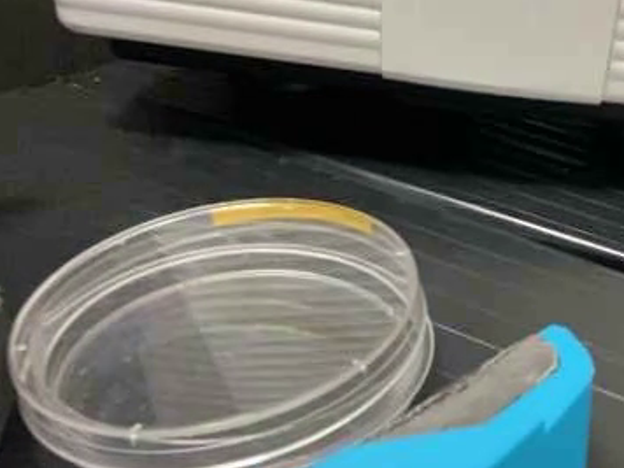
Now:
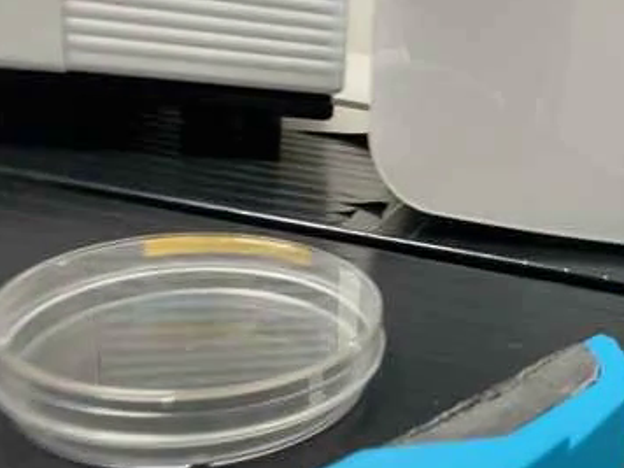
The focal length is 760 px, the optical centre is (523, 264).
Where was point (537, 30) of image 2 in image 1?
out of view
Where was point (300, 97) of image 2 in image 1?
out of view
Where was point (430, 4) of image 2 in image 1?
out of view
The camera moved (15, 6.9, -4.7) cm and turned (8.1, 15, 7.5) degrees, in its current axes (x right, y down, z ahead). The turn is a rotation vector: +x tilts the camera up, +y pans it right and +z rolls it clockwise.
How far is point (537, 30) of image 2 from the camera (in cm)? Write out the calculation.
Match in image 1: out of view, so can't triangulate
Estimated depth: about 27.5 cm
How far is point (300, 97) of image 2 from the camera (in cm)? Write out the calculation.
Match in image 1: out of view, so can't triangulate
Estimated depth: about 39.5 cm
